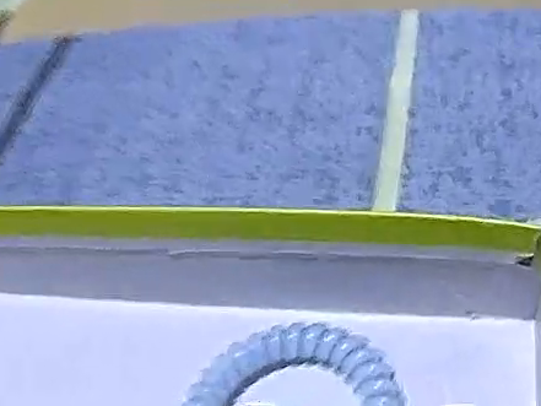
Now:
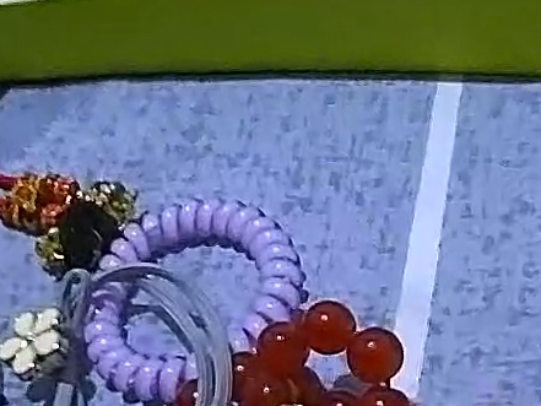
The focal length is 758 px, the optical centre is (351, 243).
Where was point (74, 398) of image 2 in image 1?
out of view
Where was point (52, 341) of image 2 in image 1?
out of view
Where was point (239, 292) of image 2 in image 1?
out of view
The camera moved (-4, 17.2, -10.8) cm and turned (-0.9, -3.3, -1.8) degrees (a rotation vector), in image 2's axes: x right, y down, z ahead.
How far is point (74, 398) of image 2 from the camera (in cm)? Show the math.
Same point in image 1: out of view, so can't triangulate
Depth ≈ 15.1 cm
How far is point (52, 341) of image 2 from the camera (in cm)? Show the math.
Same point in image 1: out of view, so can't triangulate
Depth ≈ 14.6 cm
